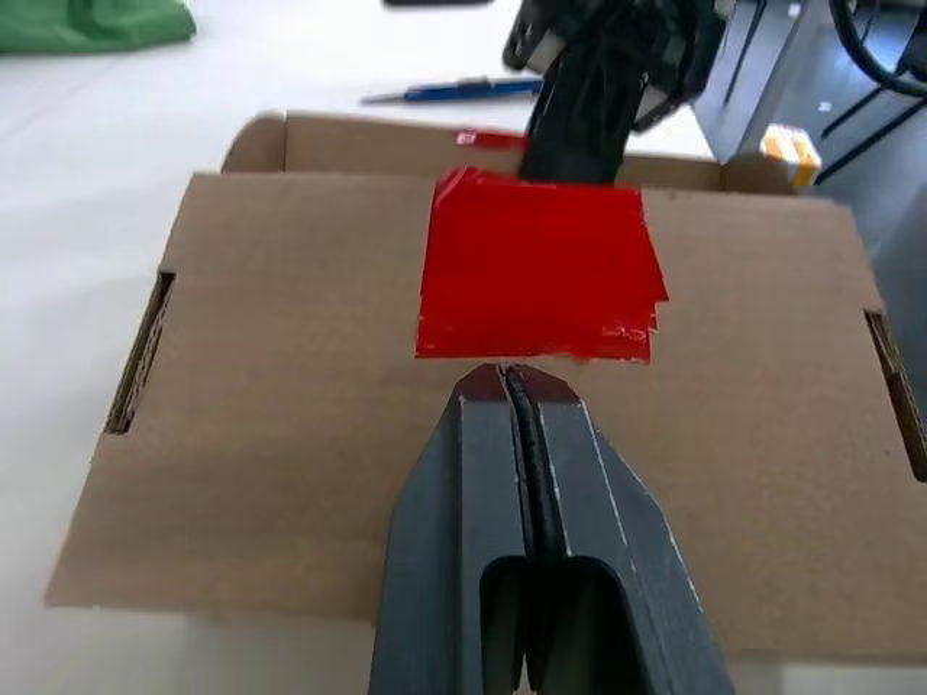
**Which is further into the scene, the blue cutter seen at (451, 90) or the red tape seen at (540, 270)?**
the blue cutter

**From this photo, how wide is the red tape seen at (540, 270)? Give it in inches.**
about 2.1 in

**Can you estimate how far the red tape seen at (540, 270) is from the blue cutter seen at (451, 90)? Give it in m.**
about 0.289 m

